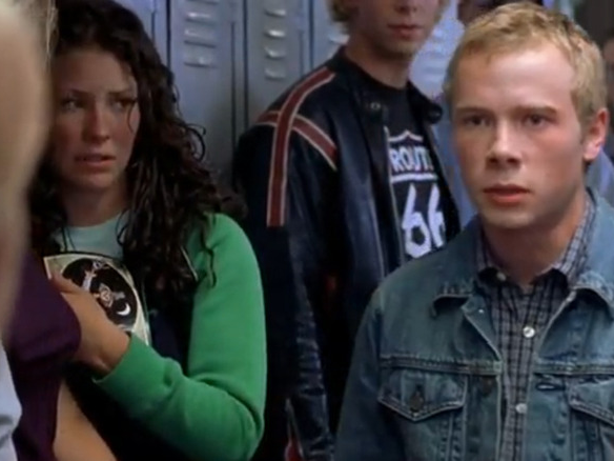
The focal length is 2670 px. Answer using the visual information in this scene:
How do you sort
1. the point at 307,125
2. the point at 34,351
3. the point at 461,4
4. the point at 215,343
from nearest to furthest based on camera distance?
the point at 34,351, the point at 215,343, the point at 307,125, the point at 461,4

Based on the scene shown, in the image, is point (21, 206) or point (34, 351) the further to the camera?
point (34, 351)

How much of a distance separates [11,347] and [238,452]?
2.99 feet

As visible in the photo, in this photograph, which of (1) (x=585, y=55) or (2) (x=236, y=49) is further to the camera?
(2) (x=236, y=49)

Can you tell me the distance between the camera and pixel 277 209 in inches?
159

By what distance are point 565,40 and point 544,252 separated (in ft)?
0.84

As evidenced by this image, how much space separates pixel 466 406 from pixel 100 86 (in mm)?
836

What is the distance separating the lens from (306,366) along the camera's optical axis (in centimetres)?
398

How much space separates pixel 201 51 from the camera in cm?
452

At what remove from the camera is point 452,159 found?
14.6 ft

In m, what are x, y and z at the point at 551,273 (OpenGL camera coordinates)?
(0.26, -0.05, -2.86)

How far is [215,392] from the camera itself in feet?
10.8

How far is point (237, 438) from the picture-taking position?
3.35 metres

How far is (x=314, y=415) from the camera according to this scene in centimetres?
402

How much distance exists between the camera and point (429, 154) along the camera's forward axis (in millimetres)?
4368

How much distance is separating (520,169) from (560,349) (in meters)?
0.20

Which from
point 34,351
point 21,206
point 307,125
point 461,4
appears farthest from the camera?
point 461,4

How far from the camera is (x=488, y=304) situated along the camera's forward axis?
290 centimetres

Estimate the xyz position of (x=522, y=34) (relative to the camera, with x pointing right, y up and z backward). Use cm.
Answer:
(24, 22, -295)

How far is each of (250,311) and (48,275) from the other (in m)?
0.33

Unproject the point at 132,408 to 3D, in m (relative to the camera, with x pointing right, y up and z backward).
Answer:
(-0.21, -0.22, -3.23)

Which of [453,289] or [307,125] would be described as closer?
[453,289]

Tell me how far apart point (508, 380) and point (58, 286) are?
61 centimetres
